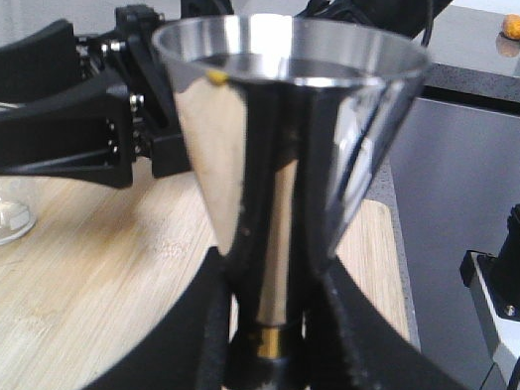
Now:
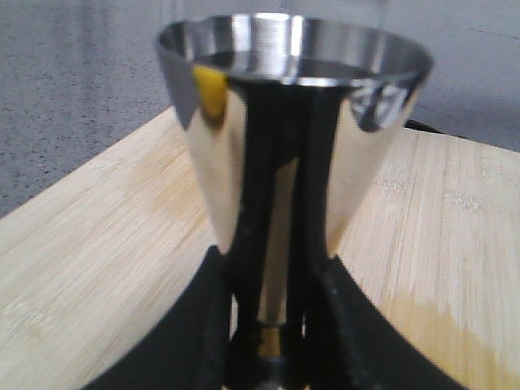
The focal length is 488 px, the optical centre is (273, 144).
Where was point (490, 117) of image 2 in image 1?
hidden
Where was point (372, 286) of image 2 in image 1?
hidden
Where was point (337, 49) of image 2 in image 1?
moved
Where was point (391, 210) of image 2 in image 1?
[164, 279]
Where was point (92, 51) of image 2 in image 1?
out of view
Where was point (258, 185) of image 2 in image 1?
moved
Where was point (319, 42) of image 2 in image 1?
moved
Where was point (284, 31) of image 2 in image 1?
moved
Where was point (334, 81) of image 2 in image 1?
moved
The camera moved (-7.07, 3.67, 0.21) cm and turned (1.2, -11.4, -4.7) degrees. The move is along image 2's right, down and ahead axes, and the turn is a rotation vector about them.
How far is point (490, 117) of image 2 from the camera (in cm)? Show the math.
In image 1: hidden, so can't triangulate
Depth ≈ 43.7 cm
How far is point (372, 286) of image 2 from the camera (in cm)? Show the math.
In image 1: hidden, so can't triangulate
Depth ≈ 20.0 cm
